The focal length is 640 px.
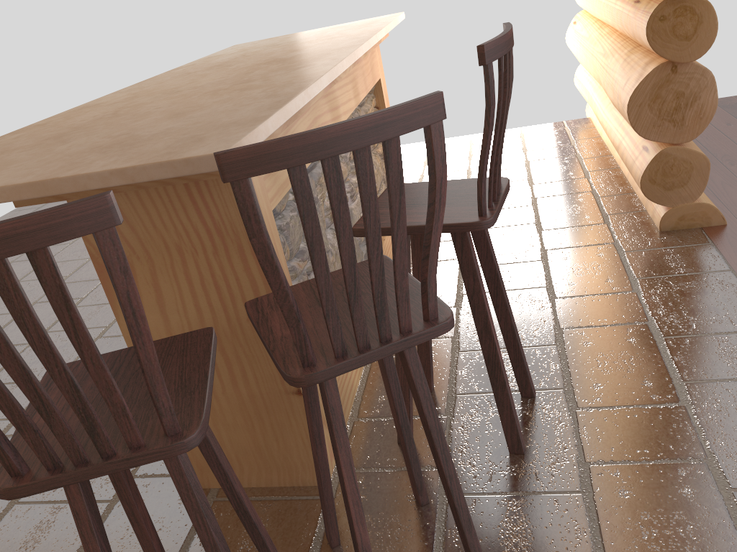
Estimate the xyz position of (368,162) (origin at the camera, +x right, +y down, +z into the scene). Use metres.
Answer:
(0.00, -0.19, 1.07)

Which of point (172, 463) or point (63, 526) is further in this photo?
point (63, 526)

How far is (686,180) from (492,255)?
1.73 metres

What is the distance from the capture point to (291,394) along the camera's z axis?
6.62 ft

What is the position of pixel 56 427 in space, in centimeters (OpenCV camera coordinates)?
(-52, 25, 107)

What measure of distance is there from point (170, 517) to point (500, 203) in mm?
1521

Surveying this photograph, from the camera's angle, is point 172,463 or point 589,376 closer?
point 172,463

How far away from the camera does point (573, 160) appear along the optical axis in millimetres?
4725

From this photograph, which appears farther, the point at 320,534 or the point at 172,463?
the point at 320,534

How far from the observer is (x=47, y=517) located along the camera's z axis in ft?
7.56

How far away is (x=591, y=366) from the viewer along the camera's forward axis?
2.48 m

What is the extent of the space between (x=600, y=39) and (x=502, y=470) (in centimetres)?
330

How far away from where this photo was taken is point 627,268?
312cm

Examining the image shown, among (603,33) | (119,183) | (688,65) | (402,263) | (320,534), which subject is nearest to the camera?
(402,263)

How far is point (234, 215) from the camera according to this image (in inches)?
69.4

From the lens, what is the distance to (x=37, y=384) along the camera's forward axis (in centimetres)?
101

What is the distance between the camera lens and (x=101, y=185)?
139 cm

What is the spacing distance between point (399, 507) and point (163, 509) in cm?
84

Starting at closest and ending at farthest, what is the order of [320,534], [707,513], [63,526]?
[707,513] < [320,534] < [63,526]

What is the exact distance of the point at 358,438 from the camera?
237 centimetres

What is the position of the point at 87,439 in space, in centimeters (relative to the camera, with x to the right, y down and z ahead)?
(-52, 30, 119)

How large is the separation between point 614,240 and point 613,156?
4.79 ft

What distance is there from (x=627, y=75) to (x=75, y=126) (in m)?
2.66
